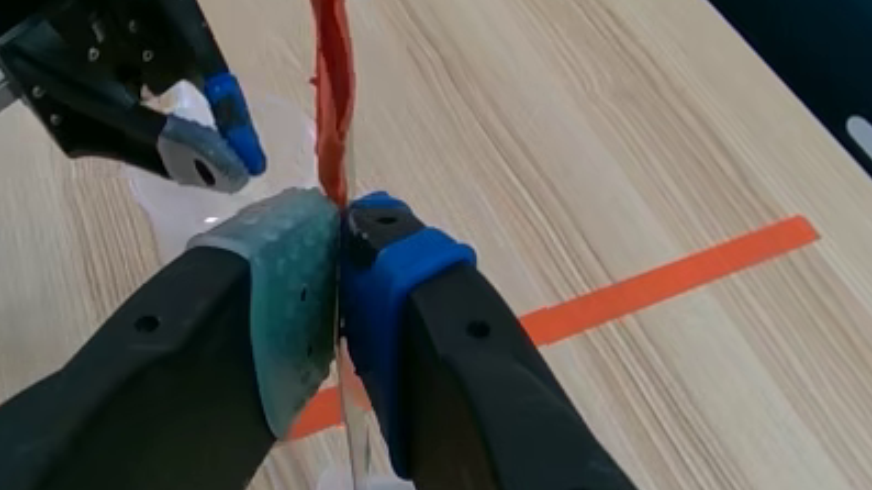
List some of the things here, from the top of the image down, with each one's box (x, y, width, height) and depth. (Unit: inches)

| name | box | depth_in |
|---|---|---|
| clear plastic cup | [125, 83, 191, 181] | 20.1 |
| orange tape strip | [290, 215, 529, 224] | 19.4 |

